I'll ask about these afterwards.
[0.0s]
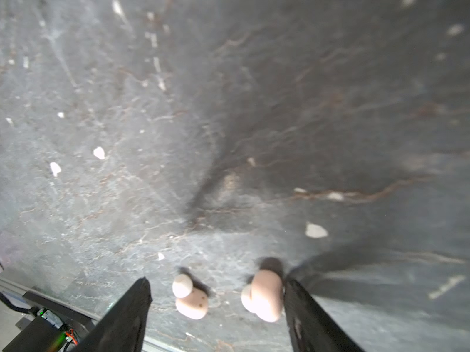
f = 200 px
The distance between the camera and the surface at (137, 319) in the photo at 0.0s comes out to 0.077 m.
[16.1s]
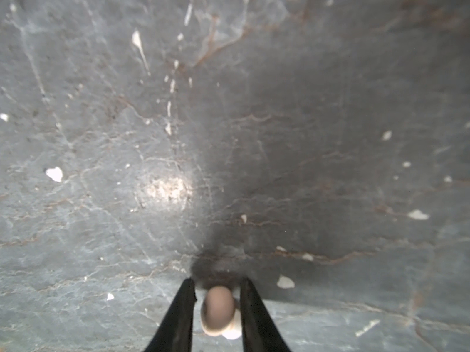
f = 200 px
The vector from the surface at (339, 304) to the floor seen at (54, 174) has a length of 0.140 m.
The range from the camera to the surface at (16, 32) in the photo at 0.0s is 0.083 m.
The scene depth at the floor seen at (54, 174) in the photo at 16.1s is 0.080 m.
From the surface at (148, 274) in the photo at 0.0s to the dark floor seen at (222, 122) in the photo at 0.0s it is 0.129 m.
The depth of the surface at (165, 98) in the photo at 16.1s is 0.066 m.
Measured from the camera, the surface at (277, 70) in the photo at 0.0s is 0.061 m away.
